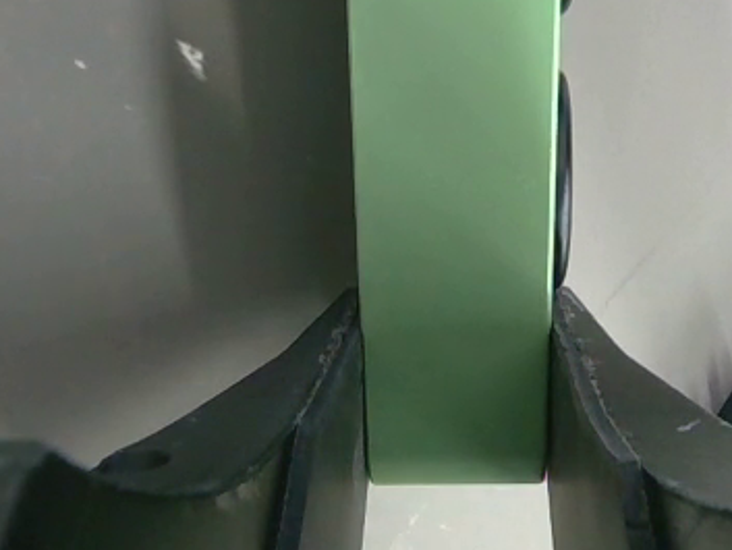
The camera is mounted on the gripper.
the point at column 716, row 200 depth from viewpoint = 25.4 cm
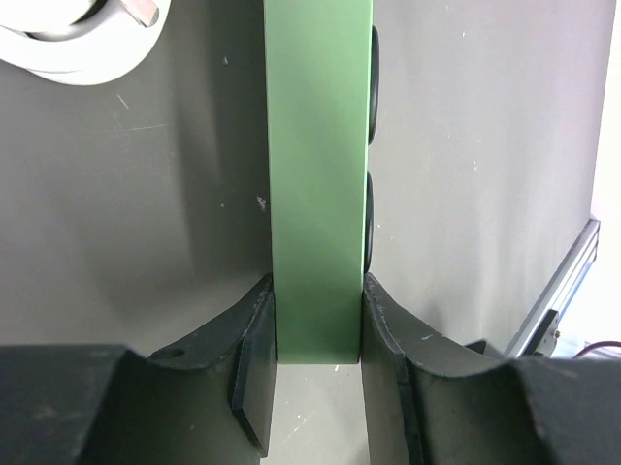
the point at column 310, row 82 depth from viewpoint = 10.1 cm
